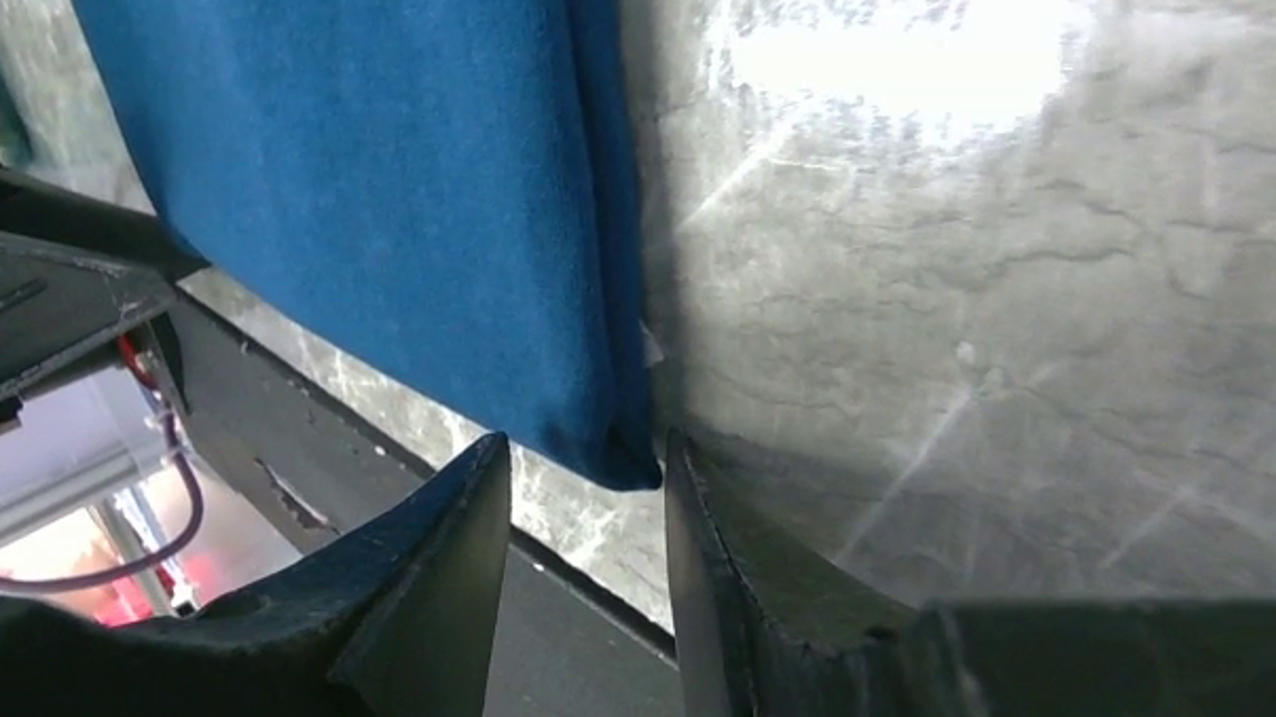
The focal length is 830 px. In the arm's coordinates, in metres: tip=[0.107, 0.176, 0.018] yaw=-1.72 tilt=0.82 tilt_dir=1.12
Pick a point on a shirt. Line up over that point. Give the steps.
Shirt: pixel (345, 121)
Spot straight below the gripper: (586, 452)
Offset right in the image: about -0.072 m
Offset up in the image: about 0.041 m
Image right, in the arm's axes = (cos(yaw), sin(yaw)) = (cos(-1.72), sin(-1.72)) = (-0.149, -0.989)
Image up, in the arm's axes = (-sin(yaw), cos(yaw)) = (0.989, -0.149)
Move = offset right * image right + offset up * image up = -0.072 * (-0.149, -0.989) + 0.041 * (0.989, -0.149) = (0.051, 0.065) m
Goal = tip + move = (0.107, 0.176) + (0.051, 0.065) = (0.158, 0.241) m
Distance to move = sqrt(0.051^2 + 0.065^2) = 0.083 m
Lined up already (within 0.02 m)? 0.083 >= 0.02, so no
